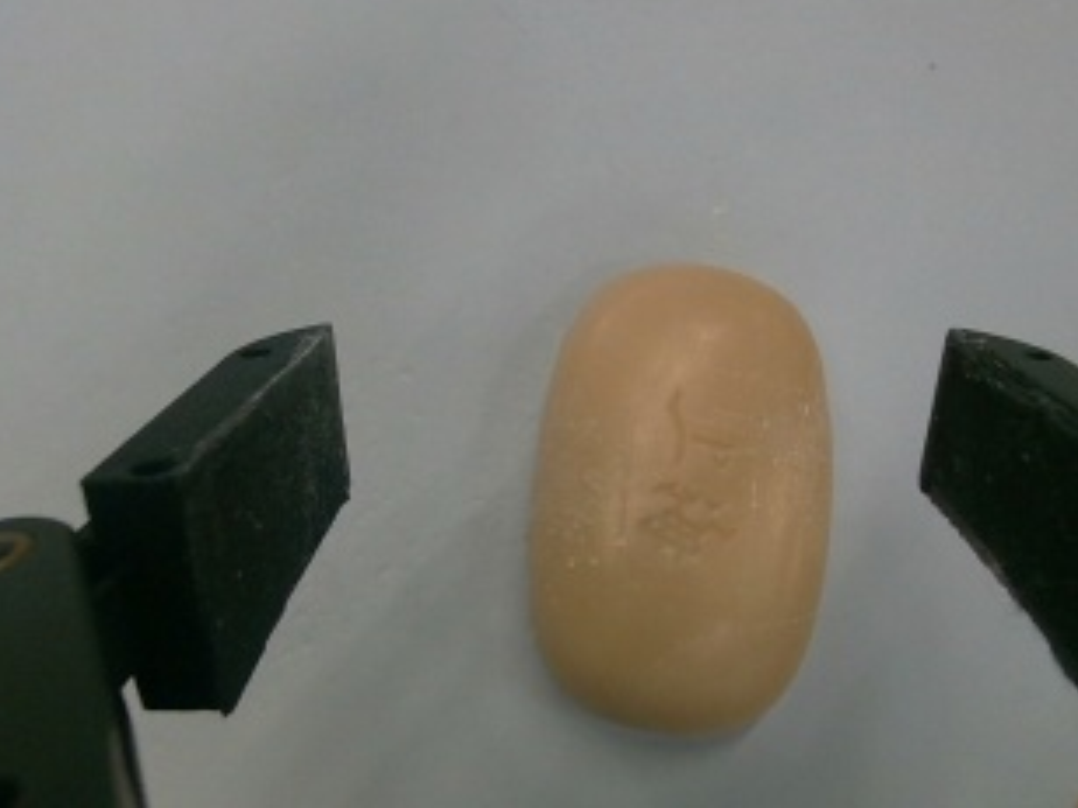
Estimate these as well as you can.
Does a 1 inch opening suffice to grasp the soap bar near (684, 452) across its width?
a. No b. Yes
a. No
What distance is the soap bar near (684, 452) from the camera at?
6 inches
From the image, estimate how long the soap bar near (684, 452) really is.
a. 2 inches b. 4 inches
b. 4 inches
